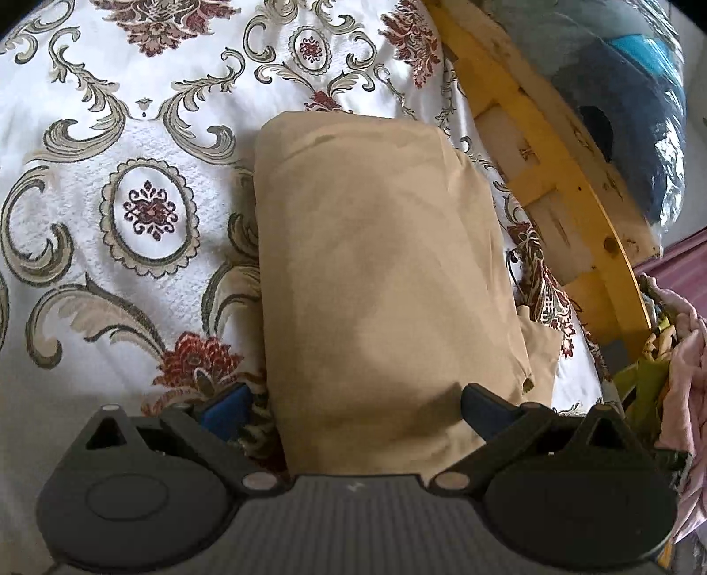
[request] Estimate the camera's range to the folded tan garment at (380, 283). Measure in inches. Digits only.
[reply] 5.8
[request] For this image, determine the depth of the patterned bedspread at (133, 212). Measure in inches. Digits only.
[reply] 5.7
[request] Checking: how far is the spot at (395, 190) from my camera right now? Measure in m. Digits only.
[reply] 0.169
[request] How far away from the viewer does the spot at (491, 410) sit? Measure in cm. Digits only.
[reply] 11.2
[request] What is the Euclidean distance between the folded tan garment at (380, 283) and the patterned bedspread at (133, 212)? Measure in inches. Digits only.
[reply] 5.6
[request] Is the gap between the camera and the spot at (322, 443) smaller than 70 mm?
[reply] No
